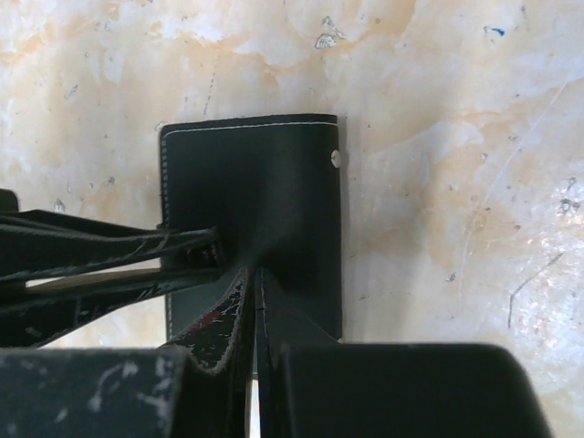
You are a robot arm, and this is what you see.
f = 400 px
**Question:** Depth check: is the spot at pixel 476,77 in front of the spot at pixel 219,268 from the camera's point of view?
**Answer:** Yes

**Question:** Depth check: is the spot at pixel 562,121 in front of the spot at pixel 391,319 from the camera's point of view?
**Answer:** Yes

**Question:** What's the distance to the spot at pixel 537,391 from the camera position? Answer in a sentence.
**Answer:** The depth at the spot at pixel 537,391 is 0.141 m.

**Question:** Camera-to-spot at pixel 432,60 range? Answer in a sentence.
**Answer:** By my estimate, the spot at pixel 432,60 is 0.141 m from the camera.

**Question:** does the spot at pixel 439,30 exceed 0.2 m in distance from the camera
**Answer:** No

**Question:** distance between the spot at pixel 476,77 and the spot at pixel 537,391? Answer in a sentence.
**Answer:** The actual distance between the spot at pixel 476,77 and the spot at pixel 537,391 is close to 0.110 m.

